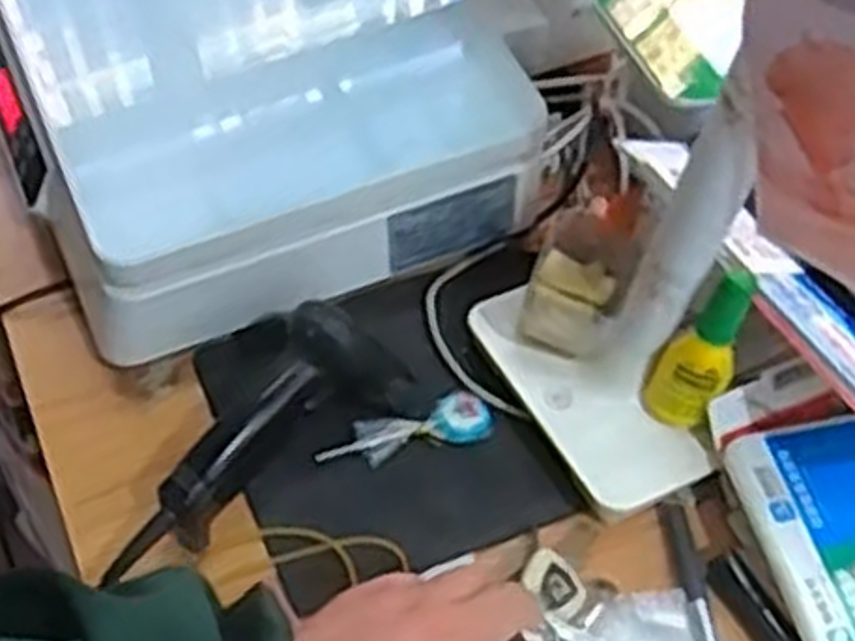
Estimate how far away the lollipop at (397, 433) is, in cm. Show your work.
Endpoints: (314, 455), (492, 410)
Physical span ≈ 9.9 cm
Span in pixels = sqrt((492 - 314)^2 + (455 - 410)^2) = 184 px
Focal length ≈ 1270 px
Depth = focal length * physical span / span in pixels = 1270 * 9.9 / 184 = 68.3 cm
